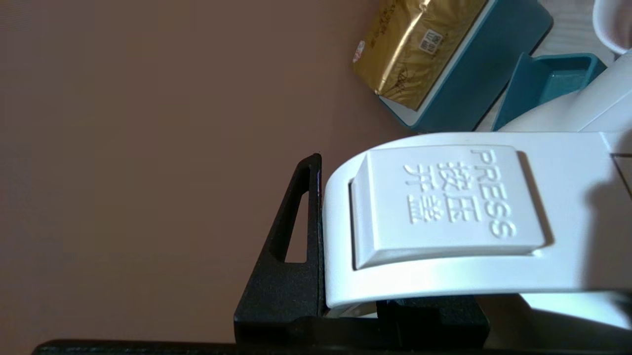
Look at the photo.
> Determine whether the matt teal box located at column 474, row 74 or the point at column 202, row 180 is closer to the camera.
the matt teal box located at column 474, row 74
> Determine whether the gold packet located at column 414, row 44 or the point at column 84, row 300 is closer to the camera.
the gold packet located at column 414, row 44
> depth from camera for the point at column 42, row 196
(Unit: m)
0.366 metres
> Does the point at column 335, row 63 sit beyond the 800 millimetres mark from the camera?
nope
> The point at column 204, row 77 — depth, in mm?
384 millimetres
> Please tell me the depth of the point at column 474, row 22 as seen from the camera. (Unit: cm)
31.2 centimetres
